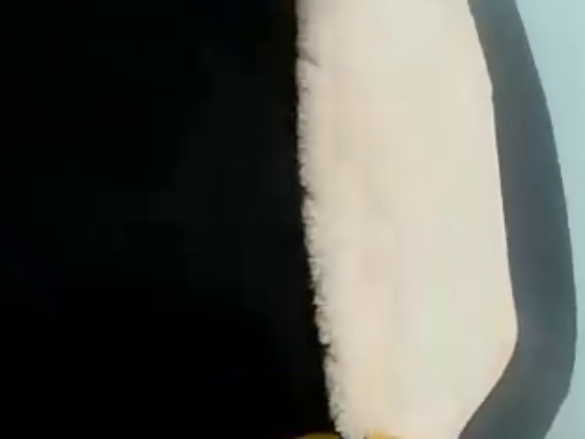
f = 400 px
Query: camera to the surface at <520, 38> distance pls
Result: Approximately 45.3 centimetres
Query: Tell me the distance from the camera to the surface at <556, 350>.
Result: Approximately 34.0 centimetres
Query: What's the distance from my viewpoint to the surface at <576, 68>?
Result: Approximately 46.3 centimetres
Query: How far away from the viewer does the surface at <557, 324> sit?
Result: Approximately 35.1 centimetres
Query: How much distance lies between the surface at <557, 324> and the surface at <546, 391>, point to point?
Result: Approximately 8.1 centimetres
